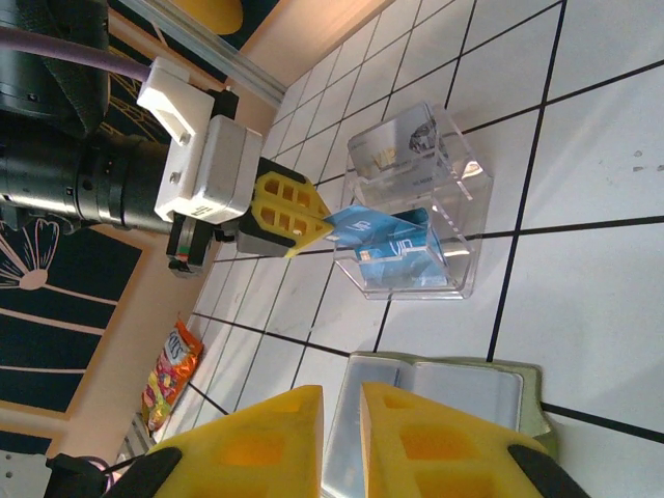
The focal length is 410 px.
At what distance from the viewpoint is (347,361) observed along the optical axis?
33.8 centimetres

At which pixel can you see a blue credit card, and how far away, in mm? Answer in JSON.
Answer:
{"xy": [358, 221], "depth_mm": 281}

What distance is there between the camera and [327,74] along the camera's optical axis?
0.690 meters

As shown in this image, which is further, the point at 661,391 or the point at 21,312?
the point at 21,312

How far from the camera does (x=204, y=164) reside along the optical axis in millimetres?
180

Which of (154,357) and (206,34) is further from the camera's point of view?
(206,34)

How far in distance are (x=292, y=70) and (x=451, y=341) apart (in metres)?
0.755

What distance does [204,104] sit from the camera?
182 mm

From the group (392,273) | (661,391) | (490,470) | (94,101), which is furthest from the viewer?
(392,273)

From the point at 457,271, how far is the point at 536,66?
17.1 cm

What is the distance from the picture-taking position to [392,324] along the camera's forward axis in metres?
0.314

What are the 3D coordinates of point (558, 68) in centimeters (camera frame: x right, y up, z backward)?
(16.0, 13.0, -28.7)

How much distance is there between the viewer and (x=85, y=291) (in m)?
0.712

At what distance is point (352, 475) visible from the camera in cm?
26.8

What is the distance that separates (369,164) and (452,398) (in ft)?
0.617

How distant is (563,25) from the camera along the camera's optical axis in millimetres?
301

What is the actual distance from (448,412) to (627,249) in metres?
0.183

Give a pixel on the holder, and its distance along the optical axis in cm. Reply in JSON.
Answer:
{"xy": [457, 389], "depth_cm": 23.4}

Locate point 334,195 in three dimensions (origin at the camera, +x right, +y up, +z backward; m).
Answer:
(0.003, 0.068, -0.480)
